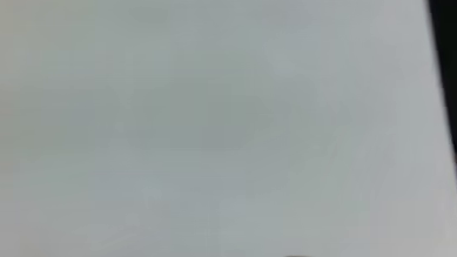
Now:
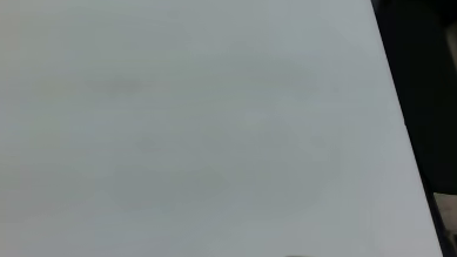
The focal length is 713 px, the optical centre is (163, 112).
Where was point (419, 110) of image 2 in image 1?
[452, 64]
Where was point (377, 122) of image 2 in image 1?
[410, 76]
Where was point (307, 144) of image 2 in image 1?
[334, 95]
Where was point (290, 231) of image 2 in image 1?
[310, 183]
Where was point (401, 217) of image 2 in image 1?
[424, 176]
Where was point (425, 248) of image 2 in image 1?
[447, 209]
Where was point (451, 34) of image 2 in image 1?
out of view
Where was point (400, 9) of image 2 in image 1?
out of view
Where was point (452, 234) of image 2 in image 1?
out of view
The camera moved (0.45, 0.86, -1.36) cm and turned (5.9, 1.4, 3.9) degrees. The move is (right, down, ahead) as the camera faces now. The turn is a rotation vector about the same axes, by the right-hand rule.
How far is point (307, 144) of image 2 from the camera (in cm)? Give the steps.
Match in image 1: (334, 95)
Lens distortion: small
With the camera's turn undone = (334, 95) rotated by (-5.9, -1.4, -3.9) degrees = (317, 157)
Parallax in y = 157 − 144 = 13 px
Pixels from centre = 157 − 112 = 45 px
Depth = (focal length × move down − pixels from centre × move ahead) ÷ parallax = (713 × 0.86 − 45 × (-1.36)) ÷ 13 = (613.18 − (-61.2)) ÷ 13 = 674.38 ÷ 13 = 51.9 cm
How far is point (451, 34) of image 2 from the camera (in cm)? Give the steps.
Match in image 1: out of view, so can't triangulate
Depth by eye ≈ 80.1 cm
